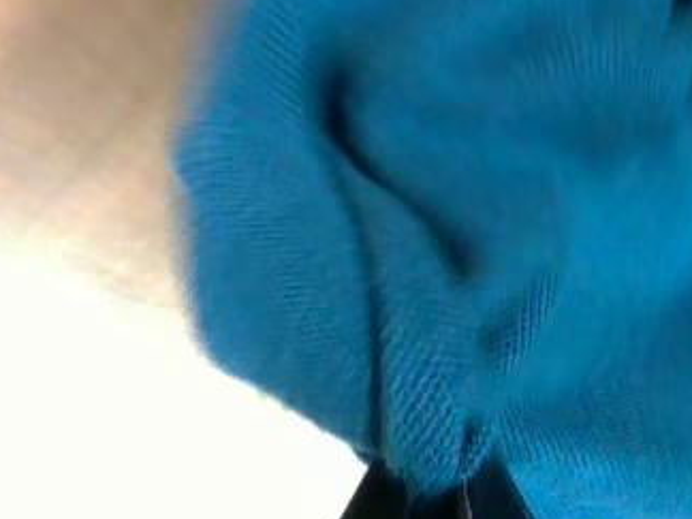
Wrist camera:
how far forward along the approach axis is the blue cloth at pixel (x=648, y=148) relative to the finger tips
0.058 metres.

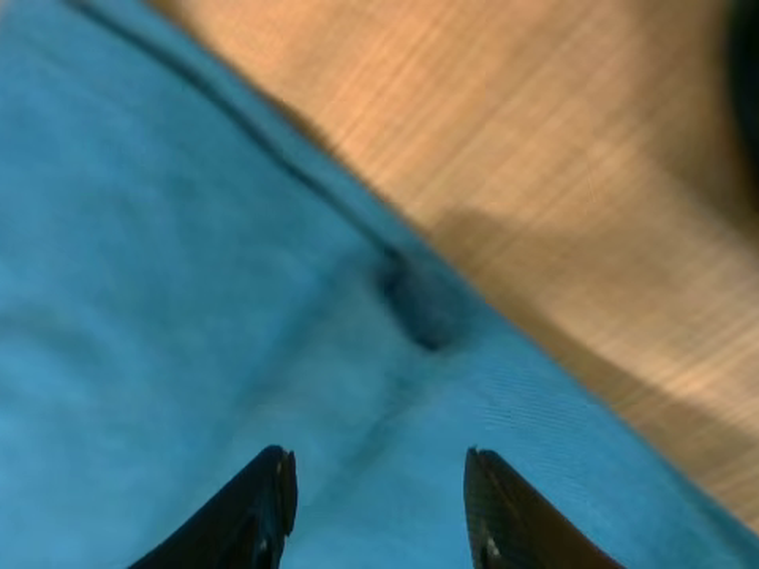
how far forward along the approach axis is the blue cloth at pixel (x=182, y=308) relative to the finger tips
0.086 metres.

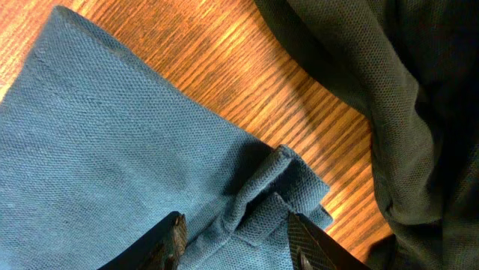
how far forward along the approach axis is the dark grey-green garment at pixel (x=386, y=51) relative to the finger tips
0.020 metres.

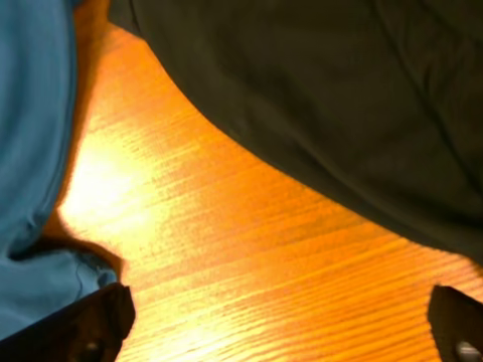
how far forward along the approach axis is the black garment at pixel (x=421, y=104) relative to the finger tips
0.165 metres.

